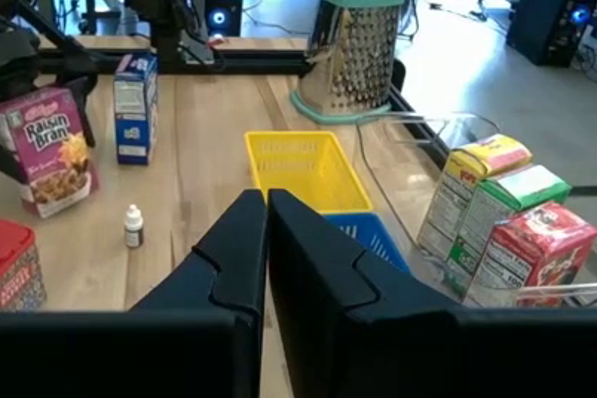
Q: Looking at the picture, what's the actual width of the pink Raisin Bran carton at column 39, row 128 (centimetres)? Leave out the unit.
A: 7.0
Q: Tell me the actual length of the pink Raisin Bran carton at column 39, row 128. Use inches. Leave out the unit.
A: 5.0
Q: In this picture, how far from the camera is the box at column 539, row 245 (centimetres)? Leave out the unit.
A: 34.3
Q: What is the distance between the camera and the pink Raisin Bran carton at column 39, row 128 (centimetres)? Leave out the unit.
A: 48.4
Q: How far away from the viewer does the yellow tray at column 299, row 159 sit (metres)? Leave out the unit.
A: 0.604
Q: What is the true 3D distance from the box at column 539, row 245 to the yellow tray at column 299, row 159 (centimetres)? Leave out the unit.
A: 29.8
